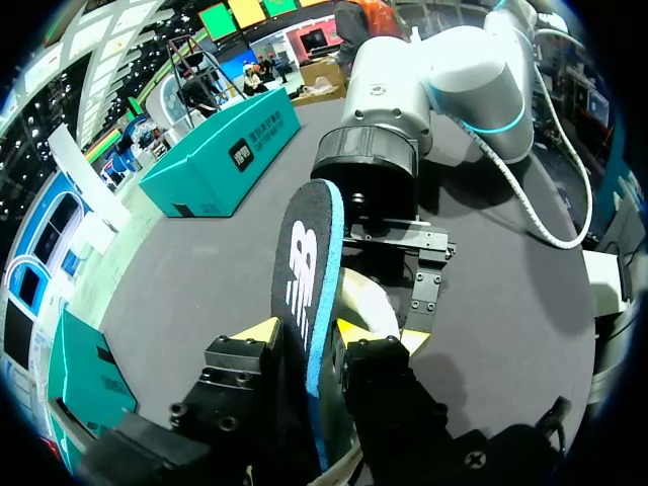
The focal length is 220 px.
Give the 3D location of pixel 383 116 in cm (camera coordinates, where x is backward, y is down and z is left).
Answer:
(-15.8, -11.0, -5.8)

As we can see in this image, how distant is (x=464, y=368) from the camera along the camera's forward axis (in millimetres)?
134

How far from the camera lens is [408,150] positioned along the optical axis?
10.8 centimetres

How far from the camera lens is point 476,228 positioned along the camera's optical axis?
0.213 m

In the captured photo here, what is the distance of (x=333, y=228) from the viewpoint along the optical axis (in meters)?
0.088

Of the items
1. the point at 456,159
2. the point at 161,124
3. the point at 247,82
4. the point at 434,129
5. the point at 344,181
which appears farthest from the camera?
the point at 161,124

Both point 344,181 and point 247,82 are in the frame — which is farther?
point 247,82

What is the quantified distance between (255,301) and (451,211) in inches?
10.92

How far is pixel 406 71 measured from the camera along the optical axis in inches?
6.13

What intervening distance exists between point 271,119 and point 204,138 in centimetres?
29.3

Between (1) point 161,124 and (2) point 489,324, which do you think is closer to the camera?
(2) point 489,324

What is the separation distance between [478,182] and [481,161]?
0.070m

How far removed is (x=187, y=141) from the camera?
520mm

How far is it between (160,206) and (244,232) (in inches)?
12.85

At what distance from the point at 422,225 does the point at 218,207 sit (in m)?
0.352

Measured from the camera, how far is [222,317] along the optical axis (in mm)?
251

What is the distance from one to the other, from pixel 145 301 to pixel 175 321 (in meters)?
0.140

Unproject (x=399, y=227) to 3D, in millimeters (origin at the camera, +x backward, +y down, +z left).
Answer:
(-148, -11, -60)

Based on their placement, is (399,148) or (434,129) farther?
(434,129)

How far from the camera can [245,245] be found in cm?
32.1

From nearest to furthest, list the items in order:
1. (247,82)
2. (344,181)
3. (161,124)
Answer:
(344,181)
(247,82)
(161,124)

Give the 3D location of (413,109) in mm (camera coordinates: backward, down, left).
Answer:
(-148, -116, -85)

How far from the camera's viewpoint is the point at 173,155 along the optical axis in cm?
48.9
